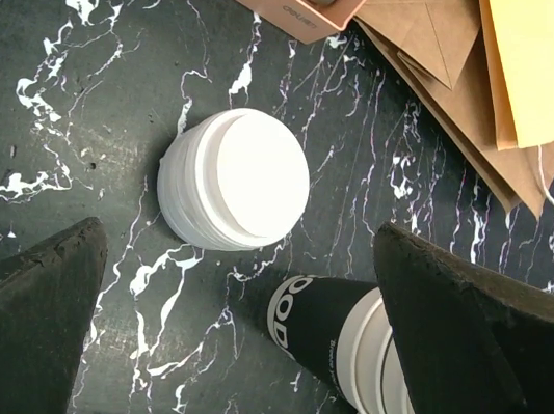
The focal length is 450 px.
Measured at the fingertips, my distance to the lids is 11.5 centimetres.
